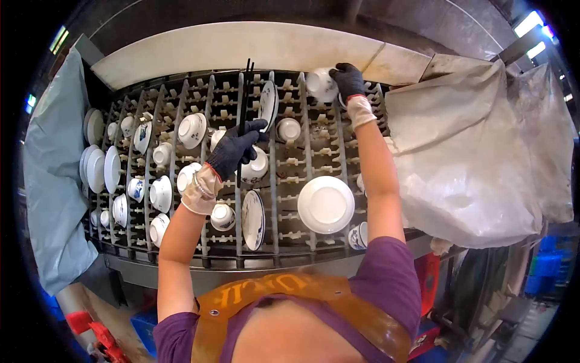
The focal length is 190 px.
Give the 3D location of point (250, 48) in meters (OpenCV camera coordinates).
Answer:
(-0.149, -0.369, 0.410)

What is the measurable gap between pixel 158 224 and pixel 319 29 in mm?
662

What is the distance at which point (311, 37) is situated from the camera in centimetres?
36.5

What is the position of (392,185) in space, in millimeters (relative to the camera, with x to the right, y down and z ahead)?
(176, 12, 338)

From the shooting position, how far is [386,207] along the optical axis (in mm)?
325

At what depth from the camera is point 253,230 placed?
1.592ft

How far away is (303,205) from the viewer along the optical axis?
1.591 feet

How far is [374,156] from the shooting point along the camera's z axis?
0.365 metres

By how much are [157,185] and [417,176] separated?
0.750m

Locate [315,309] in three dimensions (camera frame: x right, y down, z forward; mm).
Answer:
(15, 158, 186)

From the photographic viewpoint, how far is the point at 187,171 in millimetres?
431

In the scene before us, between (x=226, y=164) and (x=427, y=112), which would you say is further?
(x=427, y=112)

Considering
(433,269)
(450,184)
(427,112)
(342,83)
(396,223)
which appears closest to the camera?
(396,223)

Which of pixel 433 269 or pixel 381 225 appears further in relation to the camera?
pixel 433 269

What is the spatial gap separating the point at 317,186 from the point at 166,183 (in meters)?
0.432

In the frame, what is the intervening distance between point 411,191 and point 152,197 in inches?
29.83

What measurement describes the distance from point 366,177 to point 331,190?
5.22 inches

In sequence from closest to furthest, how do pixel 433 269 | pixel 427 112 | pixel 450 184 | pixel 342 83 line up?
pixel 342 83 < pixel 450 184 < pixel 427 112 < pixel 433 269

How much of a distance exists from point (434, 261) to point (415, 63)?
825mm

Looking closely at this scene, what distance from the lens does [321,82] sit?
0.424 meters

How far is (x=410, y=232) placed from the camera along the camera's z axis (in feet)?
1.751

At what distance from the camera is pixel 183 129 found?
0.452 m
